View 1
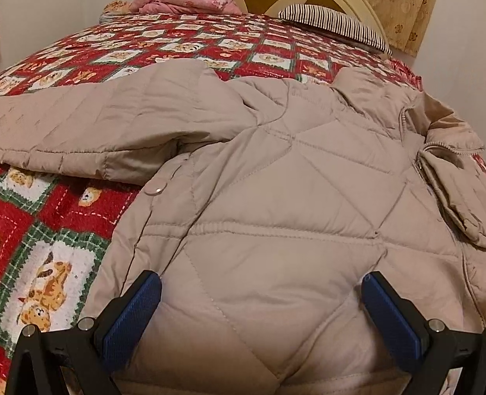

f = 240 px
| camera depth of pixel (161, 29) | 57.1 centimetres |
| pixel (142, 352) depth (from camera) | 7.8 centimetres |
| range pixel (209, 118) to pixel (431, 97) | 35.6 centimetres |
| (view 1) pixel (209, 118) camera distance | 15.5 centimetres |
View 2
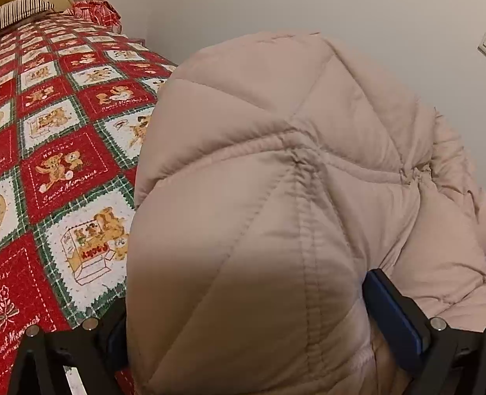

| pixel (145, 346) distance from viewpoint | 6.4 centimetres |
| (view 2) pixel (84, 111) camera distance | 22.9 centimetres |
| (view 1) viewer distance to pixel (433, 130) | 27.1 centimetres |
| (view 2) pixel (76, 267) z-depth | 12.8 centimetres |
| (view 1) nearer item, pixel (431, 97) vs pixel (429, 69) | pixel (431, 97) |
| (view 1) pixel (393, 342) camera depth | 6.4 centimetres |
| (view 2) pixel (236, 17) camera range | 101.5 centimetres |
